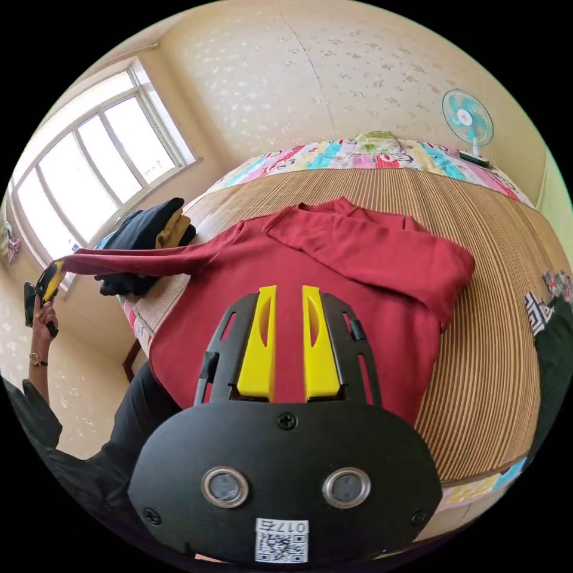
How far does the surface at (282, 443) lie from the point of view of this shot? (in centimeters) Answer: 3.8
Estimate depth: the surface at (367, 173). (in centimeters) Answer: 52.8
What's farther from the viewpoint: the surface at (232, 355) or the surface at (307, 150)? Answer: surface at (307, 150)
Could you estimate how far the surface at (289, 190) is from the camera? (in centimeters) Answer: 60.9
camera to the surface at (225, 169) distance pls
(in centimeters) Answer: 162.1
